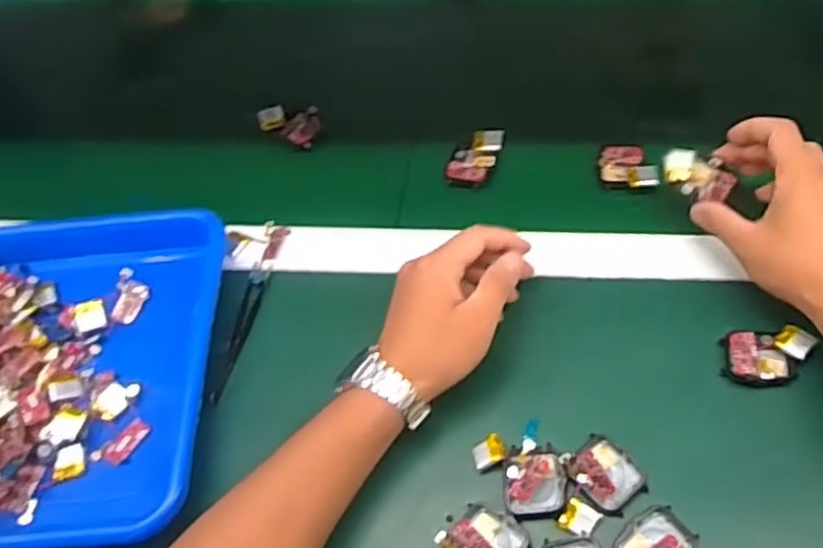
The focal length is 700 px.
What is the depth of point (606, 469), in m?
0.43
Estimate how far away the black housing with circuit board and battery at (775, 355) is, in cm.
47.6
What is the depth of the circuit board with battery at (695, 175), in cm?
51.0
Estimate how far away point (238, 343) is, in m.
0.51
